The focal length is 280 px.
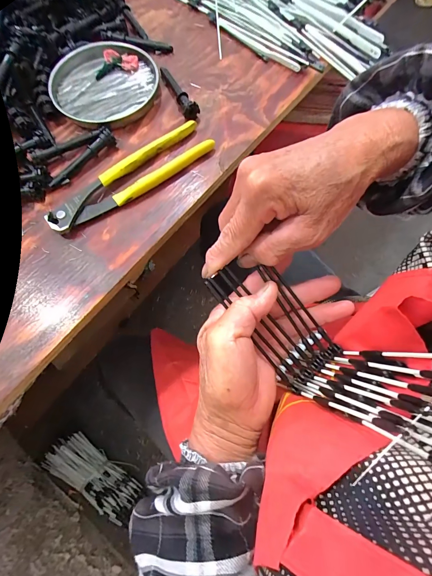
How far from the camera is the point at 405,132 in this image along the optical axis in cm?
17.6

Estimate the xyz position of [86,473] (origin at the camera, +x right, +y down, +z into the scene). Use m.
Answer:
(-0.367, 0.526, 0.781)

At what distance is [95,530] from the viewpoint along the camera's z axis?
79.7cm

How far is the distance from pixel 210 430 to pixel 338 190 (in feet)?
0.60

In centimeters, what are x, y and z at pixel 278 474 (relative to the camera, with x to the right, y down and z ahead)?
(3.3, 9.9, 14.6)

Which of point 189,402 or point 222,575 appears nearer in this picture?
point 222,575

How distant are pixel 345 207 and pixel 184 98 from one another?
0.875 feet

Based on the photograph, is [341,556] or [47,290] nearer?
[341,556]

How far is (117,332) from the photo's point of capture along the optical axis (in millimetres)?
1046

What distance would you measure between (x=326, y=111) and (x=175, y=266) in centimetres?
68.7

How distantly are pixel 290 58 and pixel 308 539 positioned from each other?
1.574 ft

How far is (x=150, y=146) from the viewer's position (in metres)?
0.32

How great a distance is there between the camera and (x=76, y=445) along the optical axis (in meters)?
0.82

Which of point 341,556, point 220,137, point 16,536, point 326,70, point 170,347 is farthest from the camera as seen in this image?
point 16,536

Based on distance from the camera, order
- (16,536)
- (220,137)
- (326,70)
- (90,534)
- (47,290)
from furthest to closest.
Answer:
(90,534), (16,536), (326,70), (220,137), (47,290)

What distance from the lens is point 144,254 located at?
295mm

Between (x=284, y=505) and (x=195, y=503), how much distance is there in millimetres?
58

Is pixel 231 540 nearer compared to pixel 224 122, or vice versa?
pixel 231 540

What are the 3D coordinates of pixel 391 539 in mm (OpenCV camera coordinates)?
(62, 89, 98)

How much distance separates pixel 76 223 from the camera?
0.982 ft

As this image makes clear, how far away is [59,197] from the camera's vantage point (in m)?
0.32

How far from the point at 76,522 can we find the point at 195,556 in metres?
0.88

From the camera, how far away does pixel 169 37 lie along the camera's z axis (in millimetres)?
386
